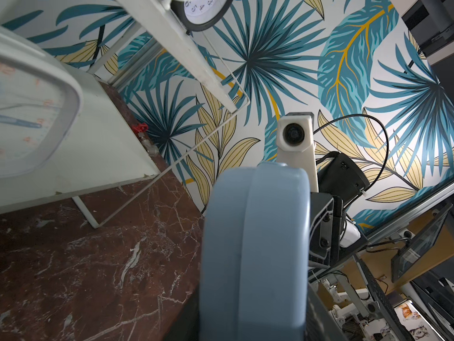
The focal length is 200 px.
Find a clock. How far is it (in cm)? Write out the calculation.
Pixel: (26, 96)
Endpoints: (25, 40), (25, 172)
Apparent size = 172 − 40 = 132 px
True size ≈ 9.2 cm
Distance from the camera = focal length × true size ÷ apparent size = 200 × 9.2 ÷ 132 = 13.9 cm
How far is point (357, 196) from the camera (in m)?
0.266
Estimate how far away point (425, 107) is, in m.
0.686
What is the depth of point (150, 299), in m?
0.386
